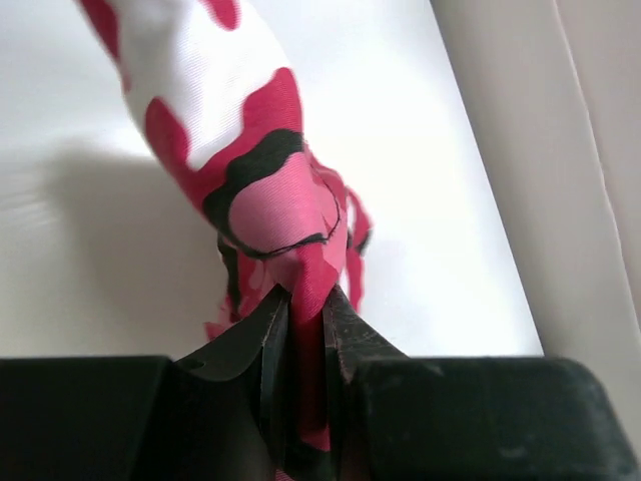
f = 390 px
The estimated depth of pixel x=130, y=214 from the camera is 0.307 meters.
Between pixel x=397, y=107 and pixel x=552, y=277, the lens is nearest to pixel x=397, y=107.
From pixel x=130, y=214 to pixel x=552, y=277 it is 0.662 meters.
In this image, the depth of pixel x=375, y=15 is roughly 0.506 meters.
Pixel x=398, y=256 and pixel x=397, y=107 sit about 0.196 meters from each other.
The range offset of pixel x=595, y=373 beyond pixel x=398, y=256 is 0.194 meters.
Seen from the camera, pixel x=394, y=175 lies at a depth of 0.498 meters.
Between pixel x=375, y=15 and pixel x=595, y=373, the distance is 0.693 meters.
